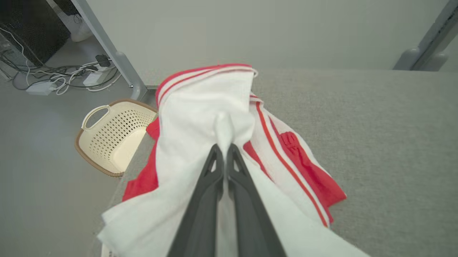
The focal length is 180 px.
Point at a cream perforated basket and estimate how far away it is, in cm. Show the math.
Location: (114, 136)
Edge pixels: (92, 165), (131, 99)
Size in pixels = sqrt((131 - 92)**2 + (165 - 99)**2) = 77 px
Real size ~ 26.3 cm
Depth = focal length * real size / size in pixels = 180 * 26.3 / 77 = 61.5 cm
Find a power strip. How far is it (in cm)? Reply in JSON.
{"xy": [43, 86], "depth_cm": 111.9}
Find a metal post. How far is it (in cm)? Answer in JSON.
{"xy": [114, 53], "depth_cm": 68.0}
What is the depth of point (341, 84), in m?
0.250
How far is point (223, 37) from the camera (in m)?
0.546
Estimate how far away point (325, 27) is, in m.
0.463
